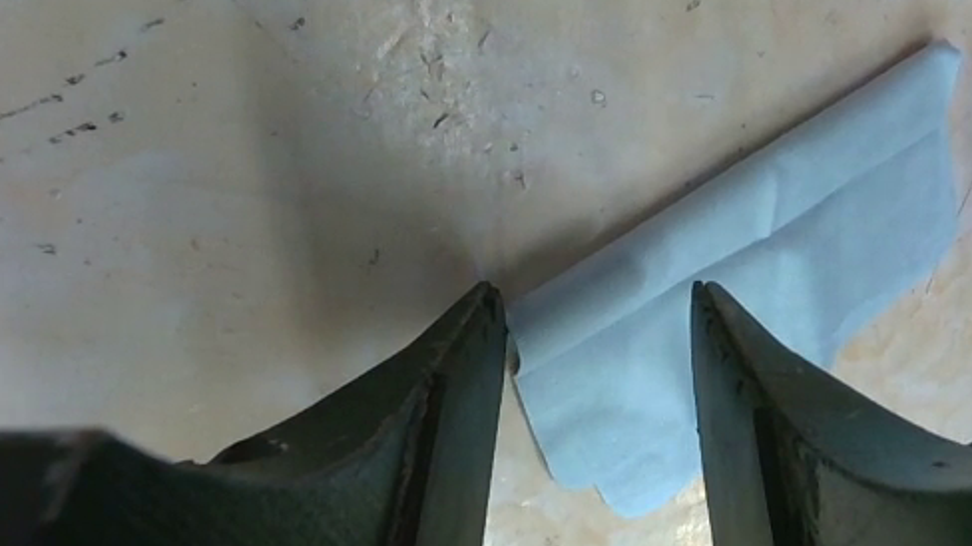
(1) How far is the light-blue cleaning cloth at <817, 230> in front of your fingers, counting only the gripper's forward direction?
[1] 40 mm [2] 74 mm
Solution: 1
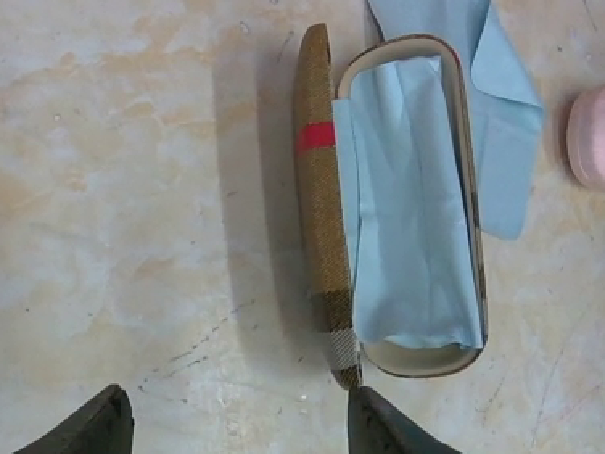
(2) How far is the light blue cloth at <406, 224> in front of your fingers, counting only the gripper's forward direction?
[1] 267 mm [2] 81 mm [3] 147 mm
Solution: 3
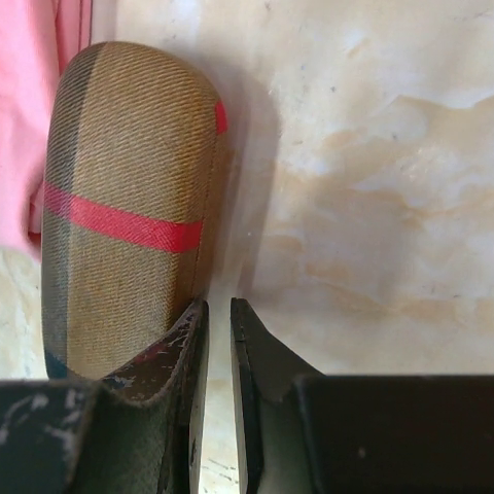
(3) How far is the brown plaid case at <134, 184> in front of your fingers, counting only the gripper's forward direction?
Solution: 12 mm
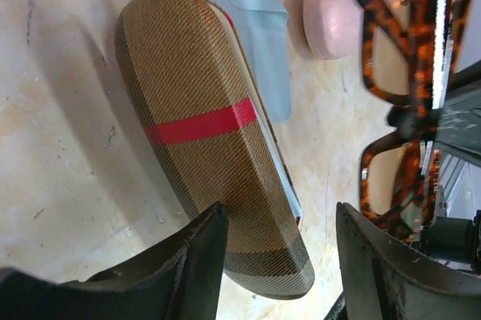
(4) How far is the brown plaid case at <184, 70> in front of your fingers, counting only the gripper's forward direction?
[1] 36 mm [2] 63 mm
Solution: 1
